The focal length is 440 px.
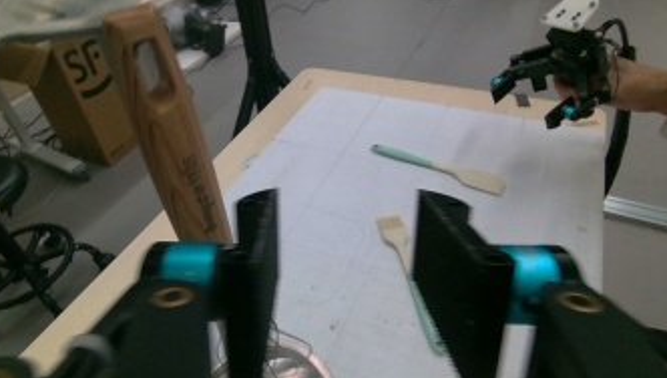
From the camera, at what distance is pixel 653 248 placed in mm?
1322

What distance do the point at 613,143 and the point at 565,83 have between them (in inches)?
7.38

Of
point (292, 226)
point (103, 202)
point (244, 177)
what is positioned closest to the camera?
point (292, 226)

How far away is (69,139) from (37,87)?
0.793 feet

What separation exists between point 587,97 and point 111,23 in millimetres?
534

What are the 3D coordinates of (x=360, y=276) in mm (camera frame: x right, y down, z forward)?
(32, 106, 530)

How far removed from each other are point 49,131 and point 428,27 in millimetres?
2083

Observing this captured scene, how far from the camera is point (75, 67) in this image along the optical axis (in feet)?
5.04

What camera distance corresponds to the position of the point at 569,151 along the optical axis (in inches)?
27.03

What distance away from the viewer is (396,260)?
0.55 metres

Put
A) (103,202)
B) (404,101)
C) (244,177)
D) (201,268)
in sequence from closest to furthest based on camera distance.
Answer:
(201,268) < (244,177) < (404,101) < (103,202)

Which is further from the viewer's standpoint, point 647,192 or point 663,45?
point 663,45

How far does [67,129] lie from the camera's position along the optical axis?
5.651ft

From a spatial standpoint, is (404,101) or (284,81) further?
(284,81)

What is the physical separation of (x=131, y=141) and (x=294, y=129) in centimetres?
134.9

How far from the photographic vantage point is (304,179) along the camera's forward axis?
67.2 centimetres

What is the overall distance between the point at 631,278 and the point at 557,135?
78.8 centimetres

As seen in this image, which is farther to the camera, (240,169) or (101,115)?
(101,115)

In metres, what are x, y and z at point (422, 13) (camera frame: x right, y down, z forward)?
(0.535, -1.063, 2.712)

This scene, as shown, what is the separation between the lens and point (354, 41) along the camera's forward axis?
98.21 inches

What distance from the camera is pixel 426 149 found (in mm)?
711

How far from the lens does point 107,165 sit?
5.861 feet

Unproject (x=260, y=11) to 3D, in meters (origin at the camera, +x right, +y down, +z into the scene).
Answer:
(-0.258, -0.621, 1.530)
